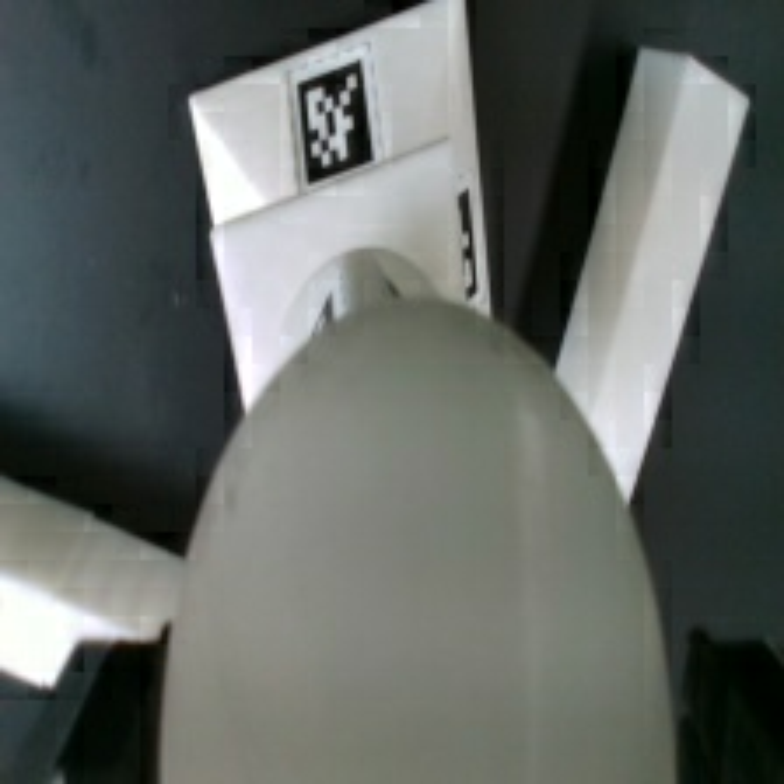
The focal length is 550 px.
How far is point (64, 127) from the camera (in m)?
0.175
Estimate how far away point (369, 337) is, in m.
0.071
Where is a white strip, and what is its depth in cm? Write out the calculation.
Position in the image: (680, 124)
Opposite edges: (585, 259), (690, 286)
Size in pixels = sqrt((690 - 585)^2 + (286 - 259)^2) = 108 px
True size: about 3.4 cm
Distance = focal length * true size / size in pixels = 550 * 3.4 / 108 = 17.3 cm
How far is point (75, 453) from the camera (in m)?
0.197
